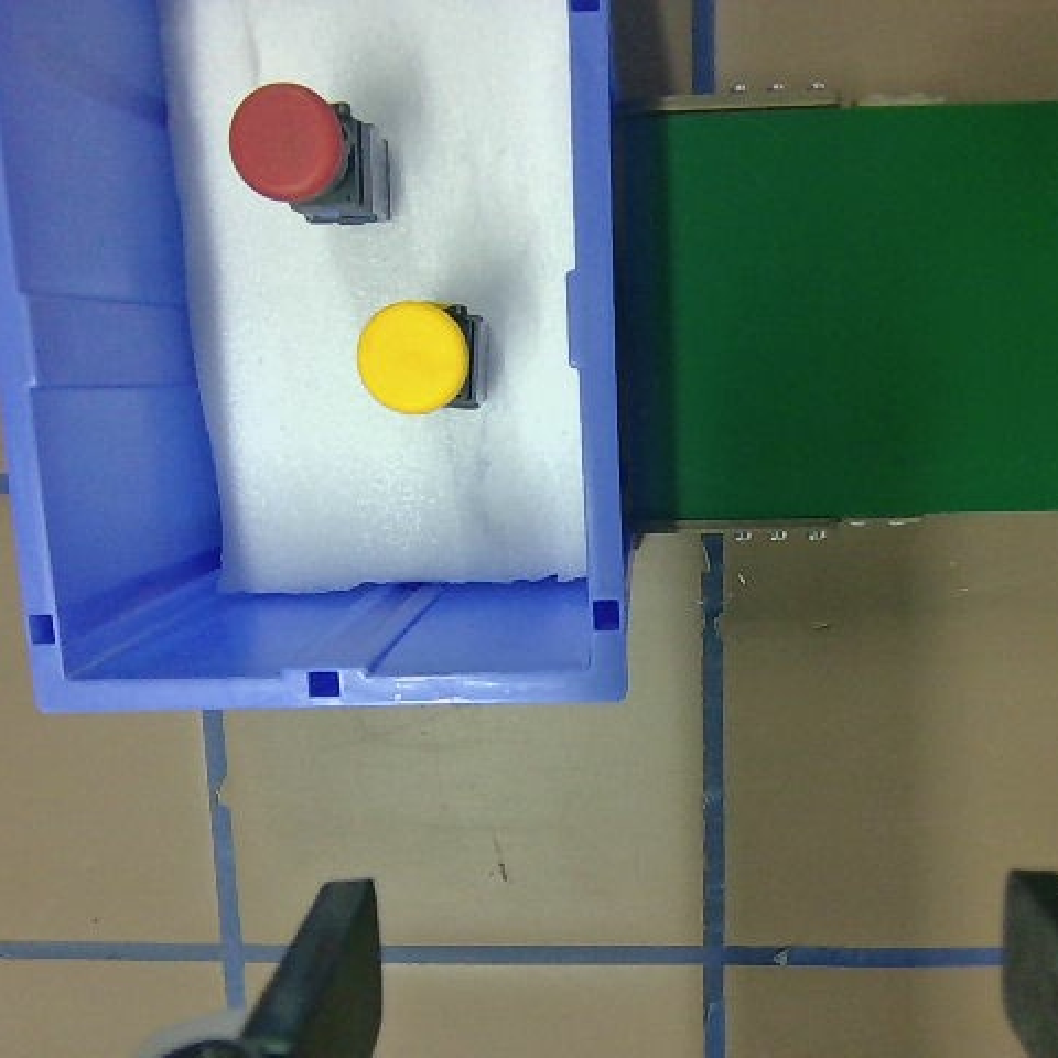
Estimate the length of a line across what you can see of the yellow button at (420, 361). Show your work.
True size ≈ 3.7 cm
Endpoints: (420, 303), (420, 413)
Size in pixels = 413 - 303 = 110 px
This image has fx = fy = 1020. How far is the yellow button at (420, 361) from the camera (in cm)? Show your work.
Distance = focal length * true size / size in pixels = 1020 * 3.7 / 110 = 34.3 cm
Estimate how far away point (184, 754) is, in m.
0.496
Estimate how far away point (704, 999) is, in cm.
50.2
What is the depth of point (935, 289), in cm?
37.3
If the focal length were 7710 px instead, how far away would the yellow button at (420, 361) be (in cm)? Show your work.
Distance = focal length * true size / size in pixels = 7710 * 3.7 / 110 = 259.3 cm
